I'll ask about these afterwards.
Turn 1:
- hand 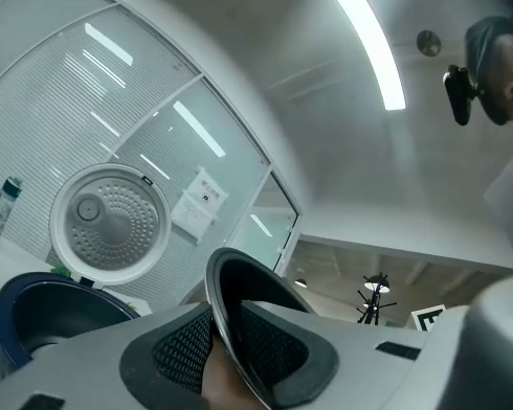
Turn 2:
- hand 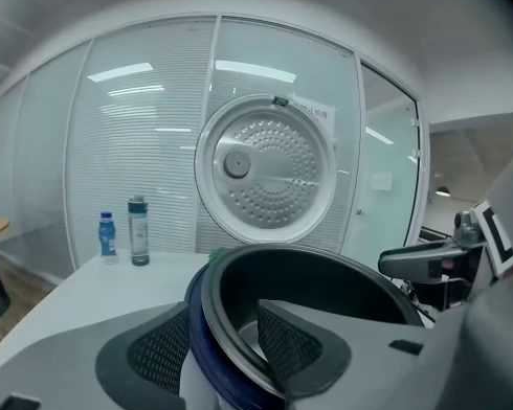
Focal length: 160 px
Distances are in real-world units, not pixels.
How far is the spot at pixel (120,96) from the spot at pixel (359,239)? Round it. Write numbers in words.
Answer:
Eight feet.
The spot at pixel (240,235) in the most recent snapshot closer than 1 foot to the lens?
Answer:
Yes.
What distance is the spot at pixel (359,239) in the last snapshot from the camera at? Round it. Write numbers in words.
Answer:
Six feet.
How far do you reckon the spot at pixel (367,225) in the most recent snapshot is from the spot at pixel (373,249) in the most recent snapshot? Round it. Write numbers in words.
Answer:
One foot.
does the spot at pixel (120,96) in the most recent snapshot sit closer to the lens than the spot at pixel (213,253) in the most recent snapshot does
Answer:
No.
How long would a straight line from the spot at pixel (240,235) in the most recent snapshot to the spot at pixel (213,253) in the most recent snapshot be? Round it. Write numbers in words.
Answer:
One foot.
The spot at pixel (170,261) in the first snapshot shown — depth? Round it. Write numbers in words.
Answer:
Three feet.
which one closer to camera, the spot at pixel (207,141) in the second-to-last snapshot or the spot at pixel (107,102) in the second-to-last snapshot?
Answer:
The spot at pixel (107,102) in the second-to-last snapshot.
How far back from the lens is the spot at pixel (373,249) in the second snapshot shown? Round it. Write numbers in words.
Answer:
Six feet.
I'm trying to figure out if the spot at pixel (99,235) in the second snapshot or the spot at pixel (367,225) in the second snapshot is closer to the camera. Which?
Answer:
The spot at pixel (99,235) in the second snapshot.
